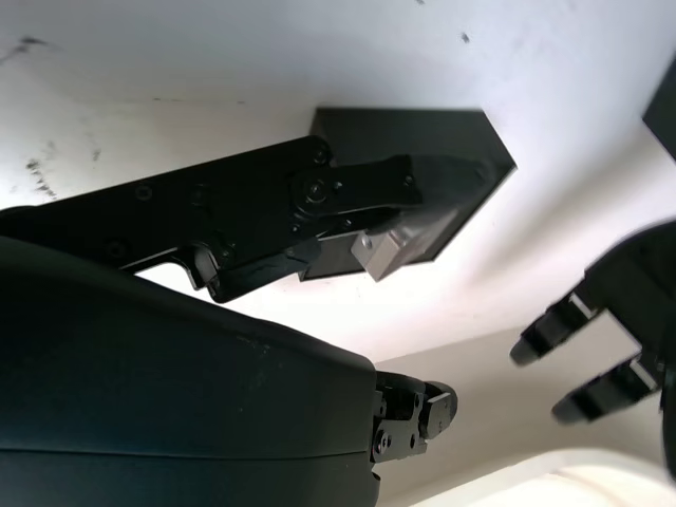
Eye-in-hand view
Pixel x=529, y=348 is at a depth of 12.9in.
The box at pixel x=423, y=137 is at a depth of 7.0in.
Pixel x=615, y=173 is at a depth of 12.9in.
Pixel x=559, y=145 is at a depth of 10.1in.
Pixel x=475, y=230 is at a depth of 13.1in.
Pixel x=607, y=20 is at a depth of 6.9in.
